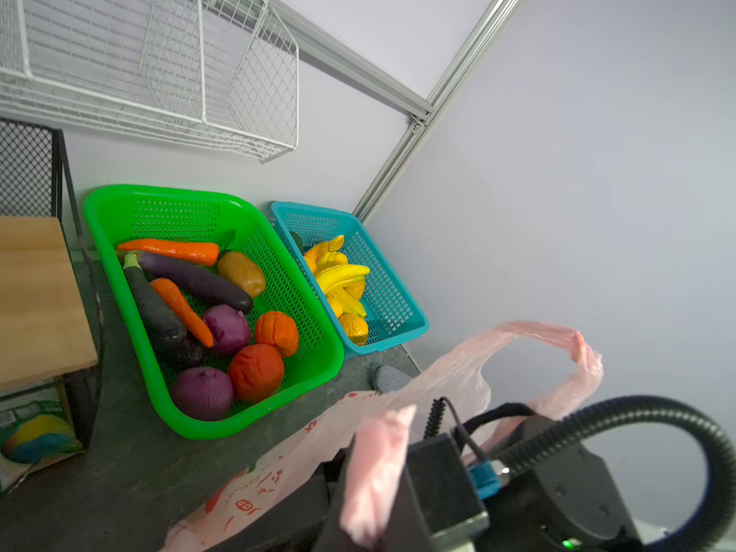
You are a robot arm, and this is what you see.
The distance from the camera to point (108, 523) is 31 centimeters.
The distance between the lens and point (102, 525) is 30 centimeters.
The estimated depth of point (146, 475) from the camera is 34 centimeters.
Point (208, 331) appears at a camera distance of 42 centimeters.
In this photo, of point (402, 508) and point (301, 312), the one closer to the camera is point (402, 508).
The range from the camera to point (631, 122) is 54 centimeters.
